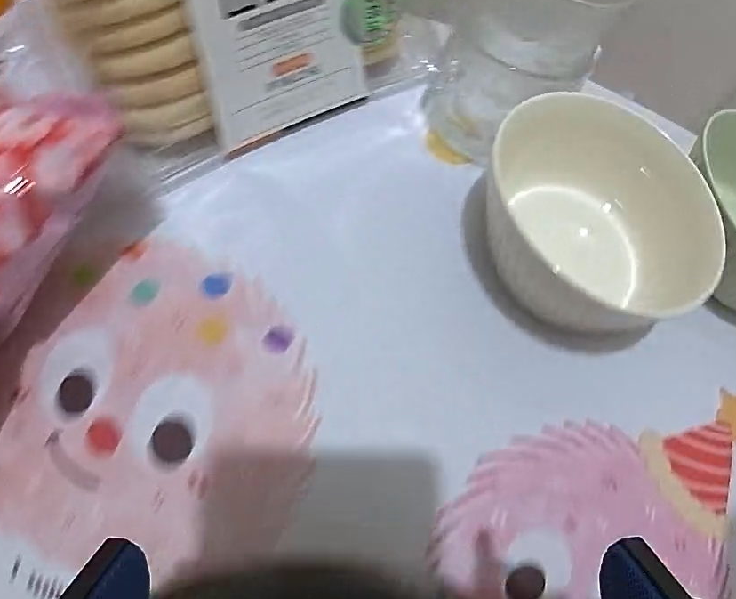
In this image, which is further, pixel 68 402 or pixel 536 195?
pixel 536 195

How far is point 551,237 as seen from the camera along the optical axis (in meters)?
0.27

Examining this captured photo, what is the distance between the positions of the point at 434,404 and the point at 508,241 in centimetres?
7.5

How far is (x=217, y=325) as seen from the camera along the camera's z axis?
233mm

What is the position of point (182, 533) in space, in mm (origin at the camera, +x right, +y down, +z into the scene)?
(-75, 92, 196)

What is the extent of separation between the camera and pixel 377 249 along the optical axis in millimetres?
254

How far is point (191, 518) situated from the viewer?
19.9 centimetres

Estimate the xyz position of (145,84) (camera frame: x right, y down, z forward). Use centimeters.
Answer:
(-9.9, -10.0, 22.0)

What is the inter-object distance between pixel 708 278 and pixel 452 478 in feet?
0.47

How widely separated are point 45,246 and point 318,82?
15.2 centimetres

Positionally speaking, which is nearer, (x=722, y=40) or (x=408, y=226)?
(x=408, y=226)

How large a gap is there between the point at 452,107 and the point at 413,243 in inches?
3.00

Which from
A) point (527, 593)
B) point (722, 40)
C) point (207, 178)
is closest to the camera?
point (527, 593)

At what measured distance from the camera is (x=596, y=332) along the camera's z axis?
0.25 meters

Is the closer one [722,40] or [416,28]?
[416,28]

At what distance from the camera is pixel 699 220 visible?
0.725 feet

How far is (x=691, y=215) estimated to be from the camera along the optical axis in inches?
8.88

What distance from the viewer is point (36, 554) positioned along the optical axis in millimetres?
184

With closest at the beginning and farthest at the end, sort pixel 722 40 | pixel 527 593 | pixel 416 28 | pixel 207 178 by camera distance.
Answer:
pixel 527 593 < pixel 207 178 < pixel 416 28 < pixel 722 40

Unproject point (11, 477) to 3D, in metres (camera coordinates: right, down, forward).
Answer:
(-0.160, 0.073, 0.196)

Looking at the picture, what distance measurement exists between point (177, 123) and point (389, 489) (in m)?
0.19

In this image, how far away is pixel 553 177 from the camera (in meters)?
0.28

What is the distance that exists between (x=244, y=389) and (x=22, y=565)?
0.13m
